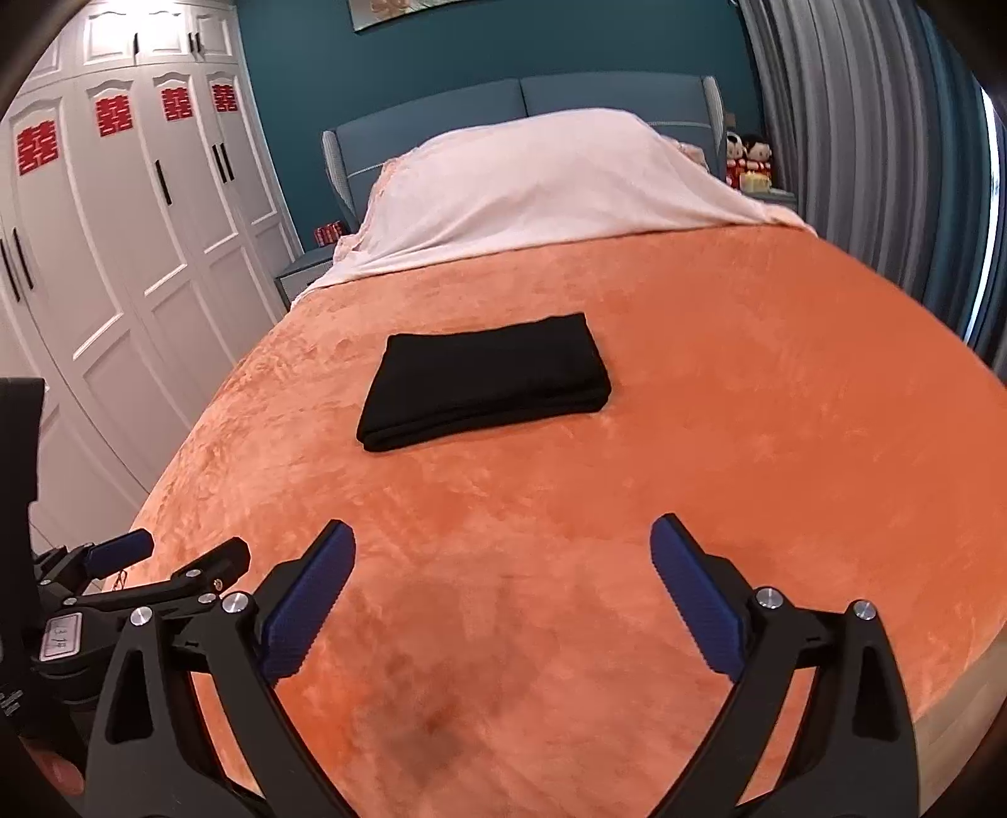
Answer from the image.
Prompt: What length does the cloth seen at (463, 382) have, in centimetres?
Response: 32.3 centimetres end to end.

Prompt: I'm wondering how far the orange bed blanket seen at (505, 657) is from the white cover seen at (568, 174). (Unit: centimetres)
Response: Estimated: 111.4 centimetres.

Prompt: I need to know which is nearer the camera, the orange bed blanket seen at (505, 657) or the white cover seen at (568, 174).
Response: I'd say the orange bed blanket.

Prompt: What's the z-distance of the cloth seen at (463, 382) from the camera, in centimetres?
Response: Its depth is about 49.6 centimetres.

